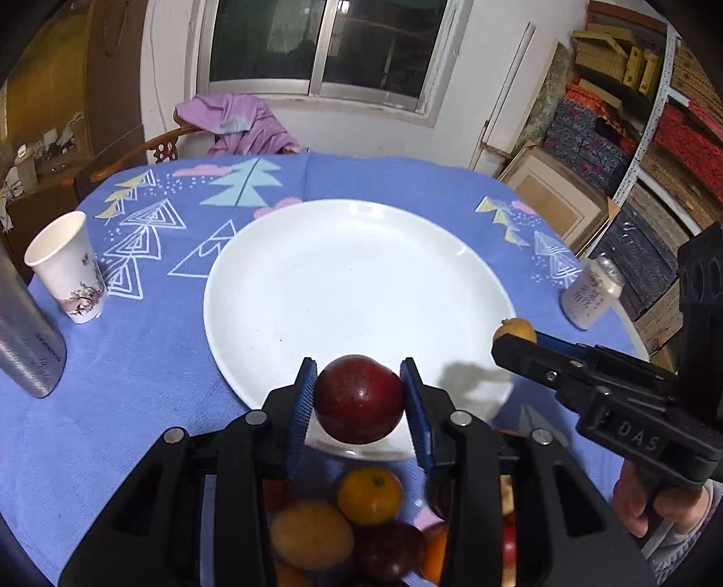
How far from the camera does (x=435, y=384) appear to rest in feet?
0.64

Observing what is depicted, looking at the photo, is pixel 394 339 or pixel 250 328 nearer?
pixel 250 328

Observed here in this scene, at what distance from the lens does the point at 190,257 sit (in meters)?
0.24

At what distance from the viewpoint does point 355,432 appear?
100 mm

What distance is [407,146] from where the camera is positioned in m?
1.19

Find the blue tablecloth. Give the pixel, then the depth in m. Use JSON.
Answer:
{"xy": [136, 361], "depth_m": 0.159}

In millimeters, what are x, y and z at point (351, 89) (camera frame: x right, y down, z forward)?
(-24, -973, 1031)

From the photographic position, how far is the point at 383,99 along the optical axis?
1.09 m

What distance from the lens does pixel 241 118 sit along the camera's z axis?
0.71 meters

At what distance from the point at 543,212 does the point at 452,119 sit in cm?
63.2

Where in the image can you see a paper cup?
(68, 267)

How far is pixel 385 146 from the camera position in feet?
3.85

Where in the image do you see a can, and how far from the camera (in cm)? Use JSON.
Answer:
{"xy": [590, 296], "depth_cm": 25.7}

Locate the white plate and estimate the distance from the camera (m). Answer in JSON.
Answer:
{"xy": [362, 289], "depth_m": 0.248}

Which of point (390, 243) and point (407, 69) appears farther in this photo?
point (407, 69)

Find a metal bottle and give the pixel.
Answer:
(27,334)

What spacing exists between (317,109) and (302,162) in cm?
86.0

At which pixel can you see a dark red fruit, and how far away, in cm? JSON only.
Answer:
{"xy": [359, 398], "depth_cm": 9.8}

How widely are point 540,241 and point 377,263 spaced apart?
0.34m

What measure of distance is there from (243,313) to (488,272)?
228 mm

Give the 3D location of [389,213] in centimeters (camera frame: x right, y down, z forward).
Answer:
(3.5, -9.2, 29.4)

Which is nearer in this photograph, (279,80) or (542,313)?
(542,313)

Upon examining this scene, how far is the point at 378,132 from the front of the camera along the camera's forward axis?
112.0 cm
